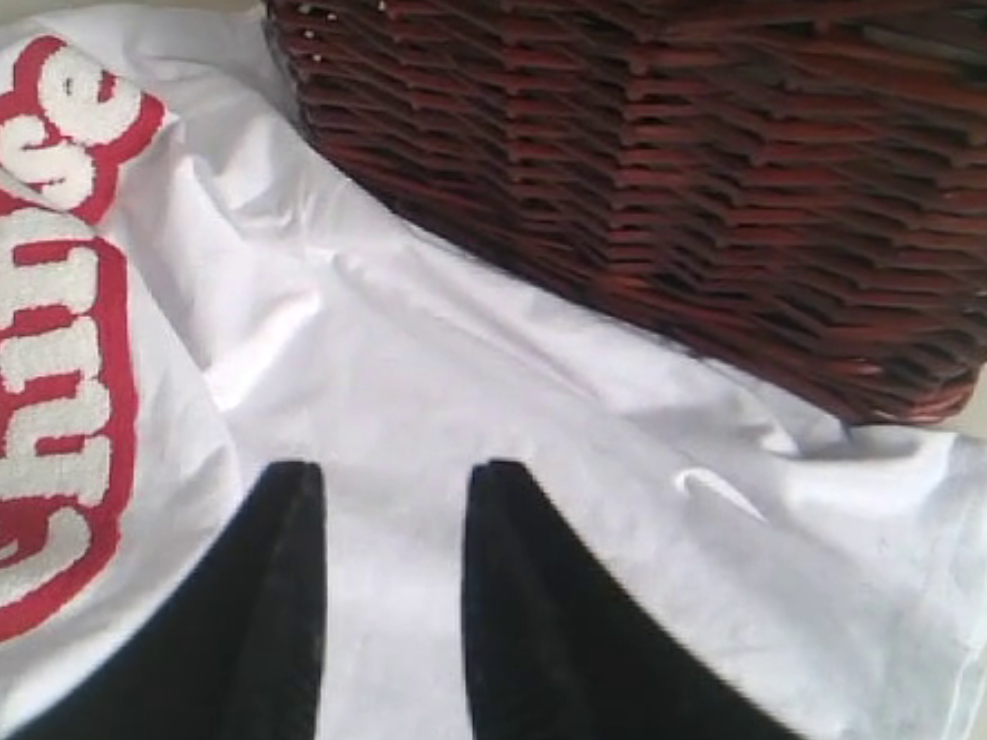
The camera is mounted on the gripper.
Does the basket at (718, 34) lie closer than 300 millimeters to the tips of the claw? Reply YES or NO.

YES

